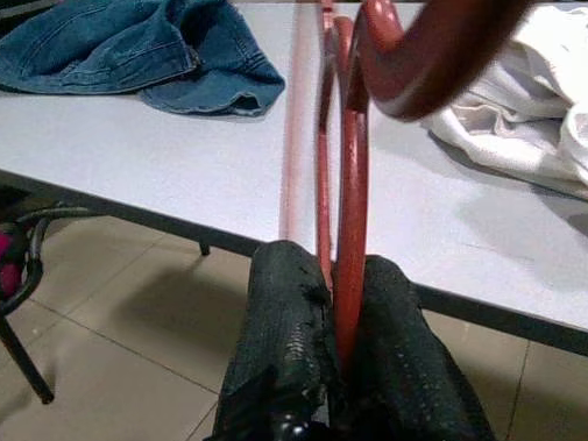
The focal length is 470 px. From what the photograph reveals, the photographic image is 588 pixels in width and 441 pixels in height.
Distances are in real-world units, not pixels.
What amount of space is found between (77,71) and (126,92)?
0.280 ft

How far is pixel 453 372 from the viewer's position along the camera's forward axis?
6.4 cm

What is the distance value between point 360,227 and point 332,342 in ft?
0.057

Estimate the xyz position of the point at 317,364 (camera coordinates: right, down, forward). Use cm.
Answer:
(0.3, 1.8, 6.0)

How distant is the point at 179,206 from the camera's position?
33.0 cm

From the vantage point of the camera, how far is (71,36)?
2.017 feet

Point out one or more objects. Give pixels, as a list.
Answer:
- red wire hanger (345, 130)

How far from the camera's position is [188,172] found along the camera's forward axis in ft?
1.216

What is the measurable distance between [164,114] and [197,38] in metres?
0.104

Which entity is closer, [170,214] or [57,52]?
[170,214]

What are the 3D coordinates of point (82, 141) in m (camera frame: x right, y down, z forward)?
(-0.198, -0.074, 0.444)

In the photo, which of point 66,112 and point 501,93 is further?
point 66,112

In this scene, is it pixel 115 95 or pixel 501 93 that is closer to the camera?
pixel 501 93

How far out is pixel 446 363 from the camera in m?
0.064

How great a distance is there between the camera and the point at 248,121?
0.437 meters

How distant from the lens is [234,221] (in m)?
0.308

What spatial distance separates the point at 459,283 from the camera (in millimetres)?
241

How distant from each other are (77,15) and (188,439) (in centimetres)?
76.0
